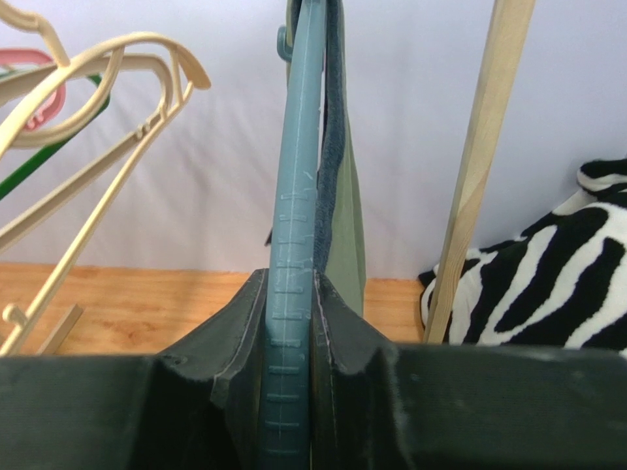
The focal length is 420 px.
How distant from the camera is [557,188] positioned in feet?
1.994

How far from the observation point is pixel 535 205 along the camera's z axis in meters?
0.634

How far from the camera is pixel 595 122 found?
535mm

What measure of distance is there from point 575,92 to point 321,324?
551 mm

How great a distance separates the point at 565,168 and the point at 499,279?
0.186 meters

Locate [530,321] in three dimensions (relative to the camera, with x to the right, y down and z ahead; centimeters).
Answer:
(23.0, 9.2, 46.1)

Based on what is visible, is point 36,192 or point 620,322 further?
point 36,192

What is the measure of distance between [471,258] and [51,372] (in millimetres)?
681

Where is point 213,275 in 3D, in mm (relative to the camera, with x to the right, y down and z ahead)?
(-195, 79, 805)

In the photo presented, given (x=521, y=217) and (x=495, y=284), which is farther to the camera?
(x=521, y=217)

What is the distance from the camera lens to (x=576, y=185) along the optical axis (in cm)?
60.2

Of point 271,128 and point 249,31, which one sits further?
point 271,128

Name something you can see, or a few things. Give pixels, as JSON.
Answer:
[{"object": "hanger", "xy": [295, 195]}]

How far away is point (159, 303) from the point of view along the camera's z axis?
2.504 feet

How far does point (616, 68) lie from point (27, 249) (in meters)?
1.014

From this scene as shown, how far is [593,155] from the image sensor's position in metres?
0.566

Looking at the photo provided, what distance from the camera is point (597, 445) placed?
1.21 inches

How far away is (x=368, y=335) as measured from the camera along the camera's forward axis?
0.290ft
